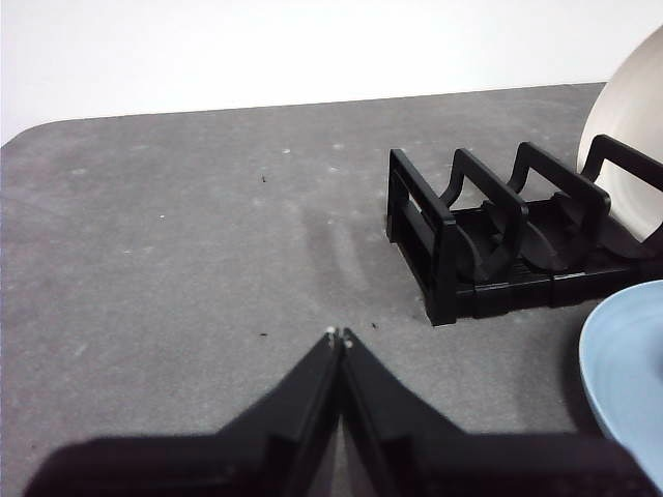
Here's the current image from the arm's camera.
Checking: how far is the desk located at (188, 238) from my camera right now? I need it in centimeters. Roughly 40.7 centimeters from the viewpoint.
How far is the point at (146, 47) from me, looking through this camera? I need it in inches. Maybe 26.8 inches.
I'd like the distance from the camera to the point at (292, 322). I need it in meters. Depth: 0.315 meters.
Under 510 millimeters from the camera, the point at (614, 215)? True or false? True
